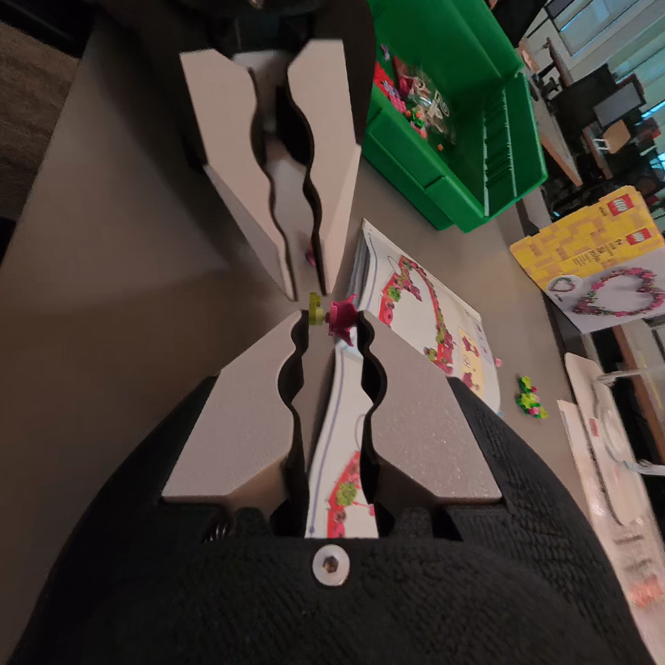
<question>Roughly how far is the yellow set box at (597, 258) from the open instruction booklet at (419, 316) in the actual scene?</question>
<answer>I get 36.2 cm.</answer>
<question>Less than 16 cm between the lens and the open instruction booklet at (419, 316)? Yes or no?</question>
<answer>no</answer>
<question>closer to camera: the point at (122, 438) or the point at (504, 341)?</question>
<answer>The nearer one is the point at (122, 438).</answer>
<question>Depth comparison between the point at (487, 286) and the point at (418, 432): which is farther?</question>
<answer>That's the point at (487, 286).</answer>
<question>What's the spatial distance between the point at (122, 438) and the point at (220, 58)?</question>
<answer>About 15.3 cm.</answer>
